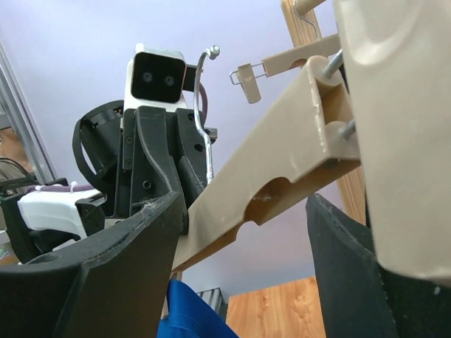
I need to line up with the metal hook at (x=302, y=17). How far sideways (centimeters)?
7.3 centimeters to the right

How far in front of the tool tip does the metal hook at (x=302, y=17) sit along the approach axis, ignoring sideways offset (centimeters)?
about 39.4 centimeters

